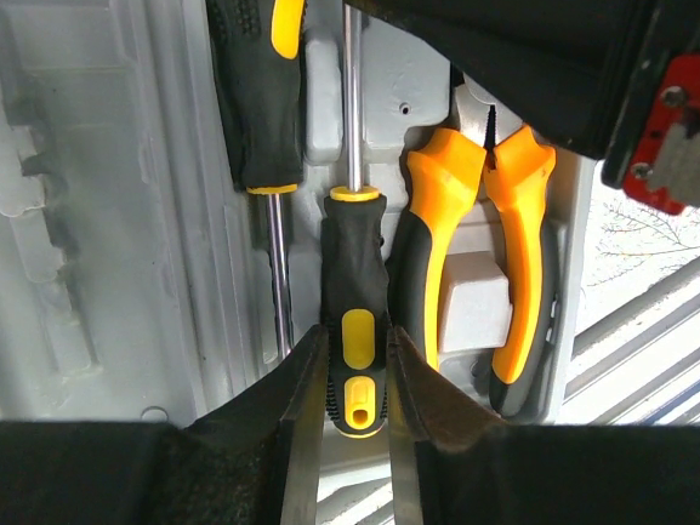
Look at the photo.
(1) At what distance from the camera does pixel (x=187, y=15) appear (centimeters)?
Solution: About 11.0 centimeters.
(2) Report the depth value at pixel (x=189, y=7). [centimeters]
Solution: Somewhere near 10.9 centimeters.
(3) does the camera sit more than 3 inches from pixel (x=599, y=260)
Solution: Yes.
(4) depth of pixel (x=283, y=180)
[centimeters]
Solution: Roughly 12.6 centimeters from the viewpoint.
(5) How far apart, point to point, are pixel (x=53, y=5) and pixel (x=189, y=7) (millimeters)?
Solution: 37 millimeters
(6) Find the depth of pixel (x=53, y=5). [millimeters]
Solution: Maybe 118 millimeters.
